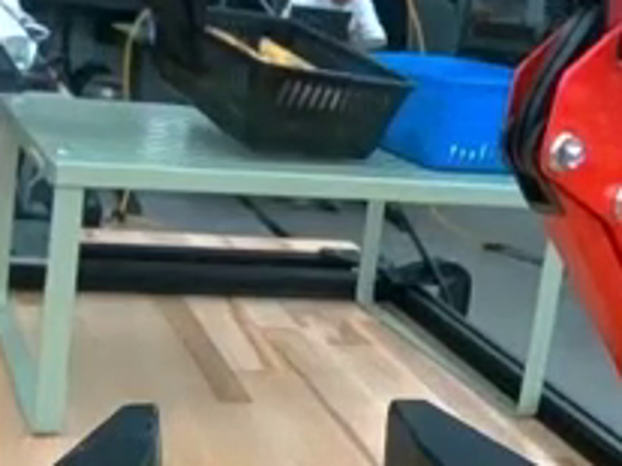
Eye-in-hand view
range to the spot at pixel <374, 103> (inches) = 22.7
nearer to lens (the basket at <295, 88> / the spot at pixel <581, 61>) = spot at pixel <581, 61>
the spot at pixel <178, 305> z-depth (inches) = 29.6
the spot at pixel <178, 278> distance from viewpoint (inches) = 30.8
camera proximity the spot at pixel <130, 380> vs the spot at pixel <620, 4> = spot at pixel <620, 4>
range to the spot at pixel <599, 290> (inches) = 11.4
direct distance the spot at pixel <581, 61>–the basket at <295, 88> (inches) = 12.7
